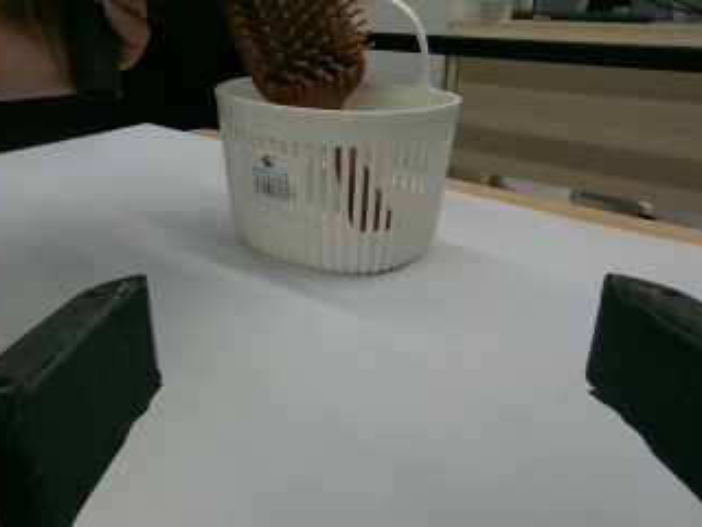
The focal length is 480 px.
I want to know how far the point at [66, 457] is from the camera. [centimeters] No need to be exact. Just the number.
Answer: 6
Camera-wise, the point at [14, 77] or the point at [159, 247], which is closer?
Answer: point at [14, 77]
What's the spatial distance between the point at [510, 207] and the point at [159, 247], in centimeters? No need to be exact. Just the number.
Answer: 29
